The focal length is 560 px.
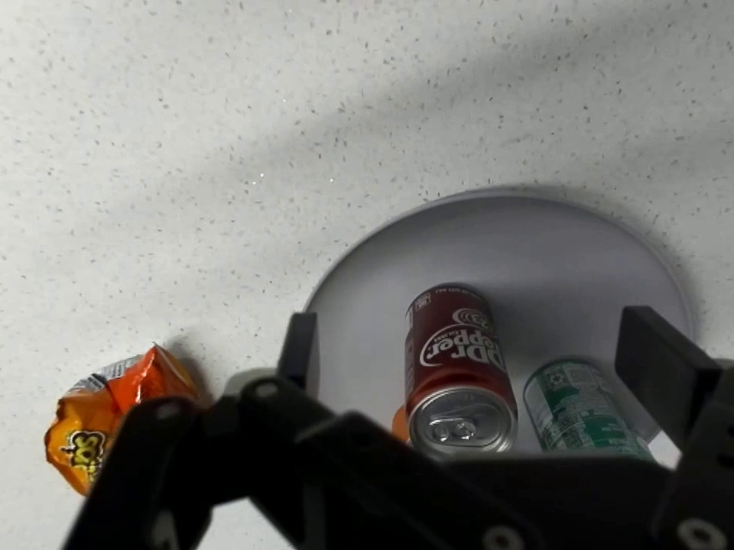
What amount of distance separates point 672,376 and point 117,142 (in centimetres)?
30.7

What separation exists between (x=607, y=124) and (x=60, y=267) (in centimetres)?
34.6

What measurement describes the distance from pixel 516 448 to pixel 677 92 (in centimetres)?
26.5

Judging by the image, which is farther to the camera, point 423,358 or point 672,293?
point 672,293

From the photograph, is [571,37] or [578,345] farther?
[578,345]

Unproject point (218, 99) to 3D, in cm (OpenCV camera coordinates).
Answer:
(-8.3, -9.8, 31.1)

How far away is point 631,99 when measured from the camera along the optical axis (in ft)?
1.00

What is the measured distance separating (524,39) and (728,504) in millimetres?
267

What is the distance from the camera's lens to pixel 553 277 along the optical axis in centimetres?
35.5

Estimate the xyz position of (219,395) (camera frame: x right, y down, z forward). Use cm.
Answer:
(-10.8, 8.9, 41.1)

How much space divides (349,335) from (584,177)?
0.18 m

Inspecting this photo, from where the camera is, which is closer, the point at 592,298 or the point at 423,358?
the point at 423,358

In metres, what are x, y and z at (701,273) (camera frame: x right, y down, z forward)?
(0.208, -0.001, 0.352)

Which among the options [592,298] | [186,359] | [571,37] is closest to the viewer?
[571,37]

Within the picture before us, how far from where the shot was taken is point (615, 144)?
1.037 ft

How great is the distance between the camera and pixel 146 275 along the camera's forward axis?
1.199 feet

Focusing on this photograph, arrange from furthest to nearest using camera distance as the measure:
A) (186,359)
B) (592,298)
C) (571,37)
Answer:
(186,359) > (592,298) > (571,37)

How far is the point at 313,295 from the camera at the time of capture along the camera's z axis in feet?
1.19

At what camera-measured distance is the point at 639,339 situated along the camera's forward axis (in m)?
0.15

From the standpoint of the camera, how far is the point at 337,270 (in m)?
0.35

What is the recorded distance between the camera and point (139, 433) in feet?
0.33

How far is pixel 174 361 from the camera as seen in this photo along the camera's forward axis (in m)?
0.38

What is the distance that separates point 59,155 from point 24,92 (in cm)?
3.8
